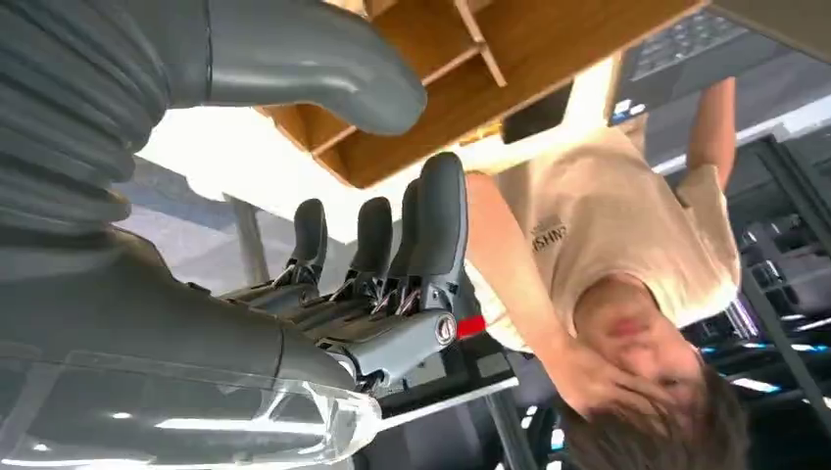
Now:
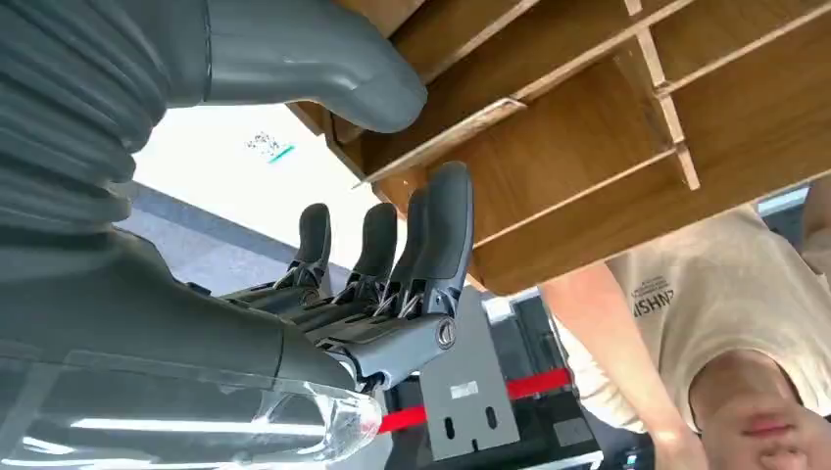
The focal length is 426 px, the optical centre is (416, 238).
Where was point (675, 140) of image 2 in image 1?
[475, 39]
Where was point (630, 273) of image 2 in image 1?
[530, 213]
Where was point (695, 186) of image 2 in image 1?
[502, 83]
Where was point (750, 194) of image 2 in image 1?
[542, 85]
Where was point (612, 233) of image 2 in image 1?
[446, 127]
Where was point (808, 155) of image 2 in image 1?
[578, 56]
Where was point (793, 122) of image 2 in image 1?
[570, 31]
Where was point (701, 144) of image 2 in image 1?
[510, 51]
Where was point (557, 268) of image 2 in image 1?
[405, 160]
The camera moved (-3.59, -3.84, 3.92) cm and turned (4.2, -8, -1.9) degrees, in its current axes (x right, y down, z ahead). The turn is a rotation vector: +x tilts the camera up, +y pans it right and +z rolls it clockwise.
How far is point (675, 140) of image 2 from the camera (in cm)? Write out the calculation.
In image 1: (475, 39)
Lens distortion: small
Corrected for the turn = (475, 39) rotated by (-4.2, 8, 1.9) degrees = (541, 74)
Parallax in x = 541 - 675 = -134 px
Pixels from centre = 541 - 416 = 125 px
Depth = (focal length * move right - pixels from centre * move ahead) / parallax = (426 * (-3.59) - 125 * 3.92) / (-134) = (-1529.34 - 490) / (-134) = -2019.34 / (-134) = 15.1 cm
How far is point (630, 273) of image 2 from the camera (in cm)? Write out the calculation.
In image 1: (530, 213)
Lens distortion: small
Corrected for the turn = (530, 213) rotated by (-4.2, 8, 1.9) degrees = (597, 249)
Parallax in x = 597 - 630 = -33 px
Pixels from centre = 597 - 416 = 181 px
Depth = (focal length * move right - pixels from centre * move ahead) / parallax = (426 * (-3.59) - 181 * 3.92) / (-33) = (-1529.34 - 709.52) / (-33) = -2238.86 / (-33) = 67.8 cm
